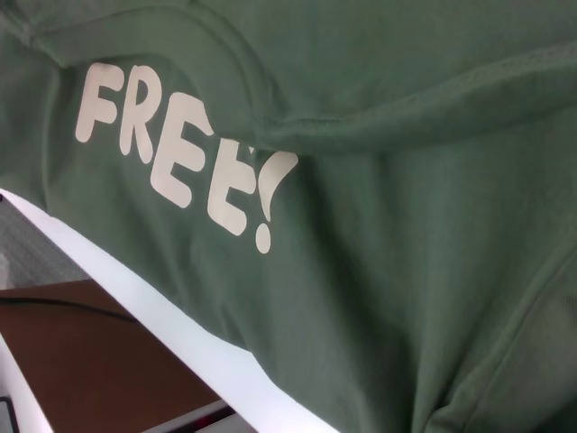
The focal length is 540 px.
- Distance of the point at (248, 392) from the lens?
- 9.7 in.
